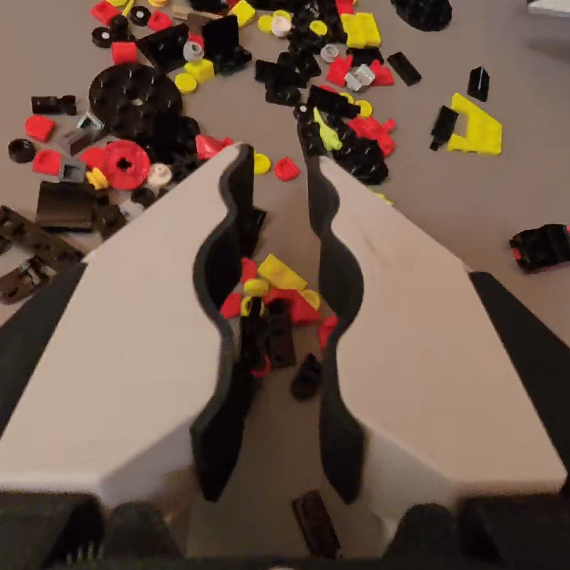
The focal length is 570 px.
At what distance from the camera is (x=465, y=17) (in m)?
0.269

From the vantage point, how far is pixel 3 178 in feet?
0.576

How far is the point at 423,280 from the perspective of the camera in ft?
0.307

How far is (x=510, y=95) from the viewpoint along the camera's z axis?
26.0 cm
